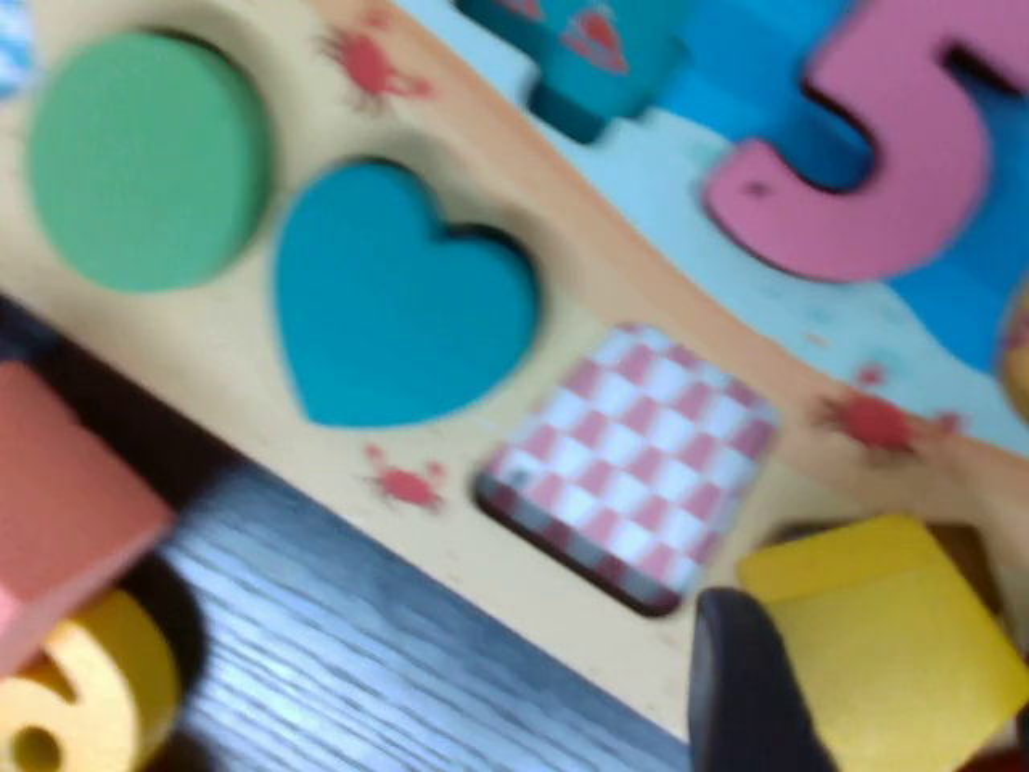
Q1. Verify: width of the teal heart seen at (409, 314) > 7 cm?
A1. no

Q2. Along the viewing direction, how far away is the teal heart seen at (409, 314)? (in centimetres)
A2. 9.7 cm

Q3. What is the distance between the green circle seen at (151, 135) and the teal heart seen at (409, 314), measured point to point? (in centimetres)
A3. 3.2 cm

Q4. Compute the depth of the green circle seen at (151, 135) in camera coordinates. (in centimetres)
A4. 10.0 cm

